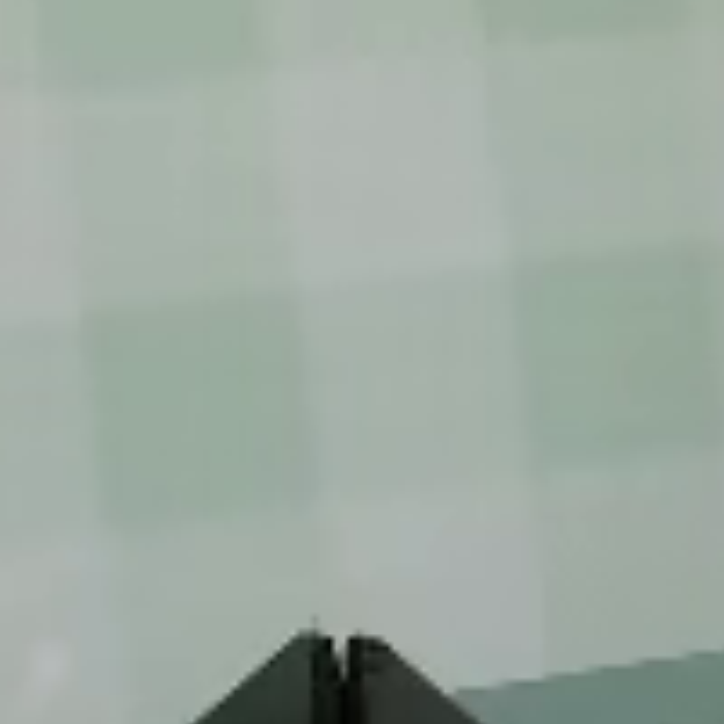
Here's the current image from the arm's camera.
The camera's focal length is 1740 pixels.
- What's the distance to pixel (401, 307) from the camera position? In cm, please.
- 31.4 cm
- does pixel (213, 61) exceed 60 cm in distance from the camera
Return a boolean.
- false
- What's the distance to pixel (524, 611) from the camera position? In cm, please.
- 31.9 cm
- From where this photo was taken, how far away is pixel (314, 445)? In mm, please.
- 313 mm
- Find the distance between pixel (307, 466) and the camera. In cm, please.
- 31.3 cm
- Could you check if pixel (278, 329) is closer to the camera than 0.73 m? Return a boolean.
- true
